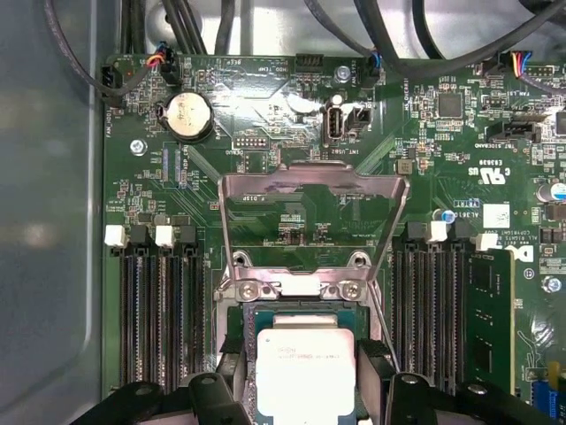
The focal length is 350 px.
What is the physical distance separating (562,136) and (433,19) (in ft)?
0.287

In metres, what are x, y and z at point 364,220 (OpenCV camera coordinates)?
(0.039, 0.001, 0.166)

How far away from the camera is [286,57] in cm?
16.7

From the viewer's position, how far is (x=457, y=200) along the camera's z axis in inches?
6.61

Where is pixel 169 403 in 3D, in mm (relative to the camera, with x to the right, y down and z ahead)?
(-32, 53, 99)

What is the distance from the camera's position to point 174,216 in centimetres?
16.3

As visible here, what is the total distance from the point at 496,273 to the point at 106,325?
0.171 m

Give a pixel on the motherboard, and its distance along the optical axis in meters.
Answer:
[292,116], 0.166 meters

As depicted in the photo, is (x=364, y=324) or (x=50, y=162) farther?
(x=364, y=324)

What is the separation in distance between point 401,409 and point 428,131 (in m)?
0.126

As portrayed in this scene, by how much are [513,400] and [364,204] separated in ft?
0.307

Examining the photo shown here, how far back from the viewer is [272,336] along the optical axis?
0.504 feet

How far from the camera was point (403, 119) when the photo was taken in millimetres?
168

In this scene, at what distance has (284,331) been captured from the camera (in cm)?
15.4

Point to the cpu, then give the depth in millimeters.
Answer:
(305, 359), 150 millimeters

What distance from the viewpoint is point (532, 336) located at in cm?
16.8

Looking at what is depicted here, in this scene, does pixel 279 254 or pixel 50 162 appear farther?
pixel 279 254

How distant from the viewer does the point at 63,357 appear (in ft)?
0.445
